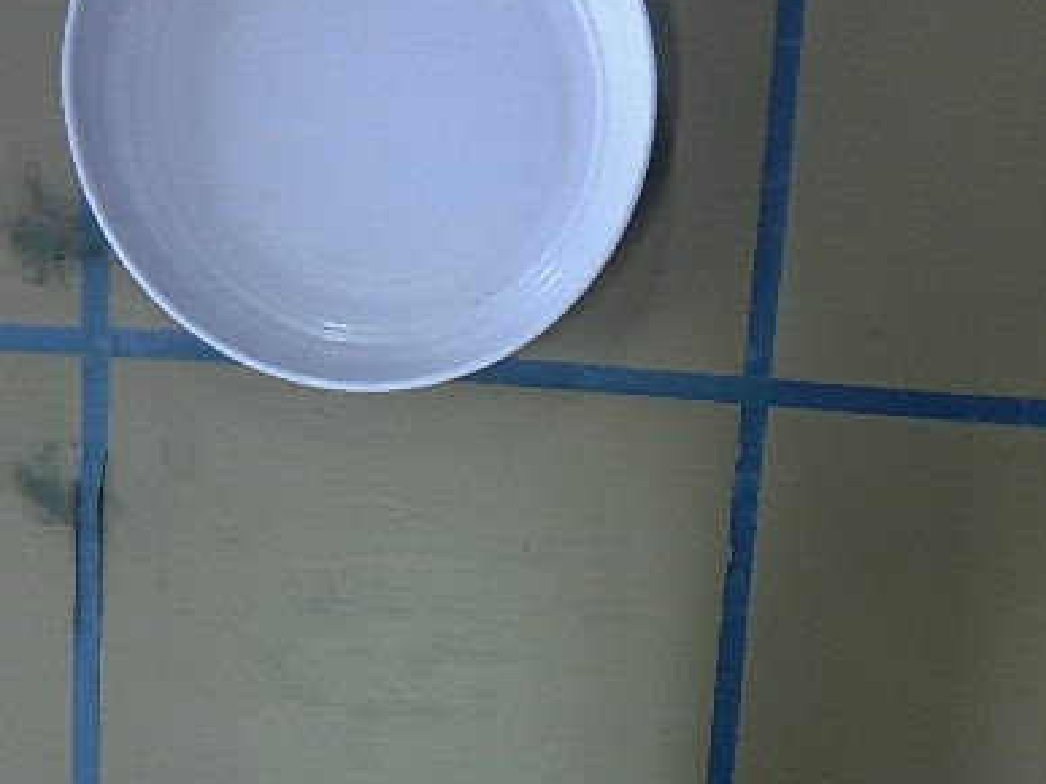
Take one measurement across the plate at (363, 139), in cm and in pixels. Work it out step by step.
Physical span ≈ 19.2 cm
Edge pixels: (74, 156), (647, 156)
Apparent span = 647 - 74 = 573 px
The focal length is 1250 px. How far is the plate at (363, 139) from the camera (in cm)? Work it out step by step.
Distance from the camera = focal length * physical span / apparent span = 1250 * 19.2 / 573 = 41.9 cm
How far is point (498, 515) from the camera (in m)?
0.46
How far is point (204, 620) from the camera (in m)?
0.47
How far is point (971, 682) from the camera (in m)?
0.47
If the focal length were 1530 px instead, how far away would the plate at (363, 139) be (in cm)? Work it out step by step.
Distance from the camera = focal length * physical span / apparent span = 1530 * 19.2 / 573 = 51.3 cm
